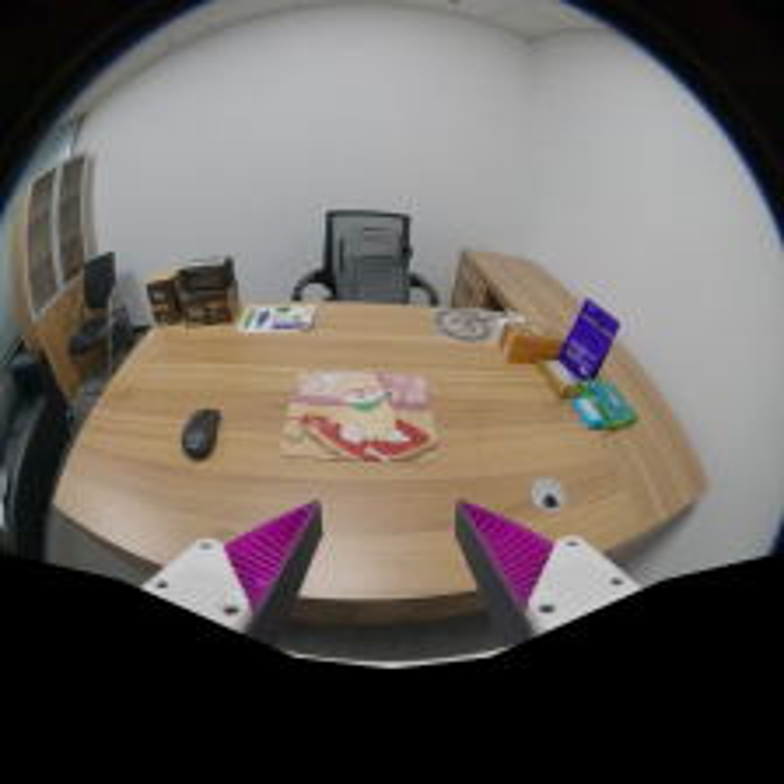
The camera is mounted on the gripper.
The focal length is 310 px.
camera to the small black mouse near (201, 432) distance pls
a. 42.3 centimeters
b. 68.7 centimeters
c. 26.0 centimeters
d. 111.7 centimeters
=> a
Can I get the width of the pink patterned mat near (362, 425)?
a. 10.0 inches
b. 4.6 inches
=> a
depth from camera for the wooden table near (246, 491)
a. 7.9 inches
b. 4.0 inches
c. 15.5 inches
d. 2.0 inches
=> c
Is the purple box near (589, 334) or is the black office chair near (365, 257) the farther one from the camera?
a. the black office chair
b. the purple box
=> a
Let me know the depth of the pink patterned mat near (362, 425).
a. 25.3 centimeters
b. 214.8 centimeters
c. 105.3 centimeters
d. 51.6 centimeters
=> d
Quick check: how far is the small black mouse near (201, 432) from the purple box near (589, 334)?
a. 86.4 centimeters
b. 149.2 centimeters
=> a
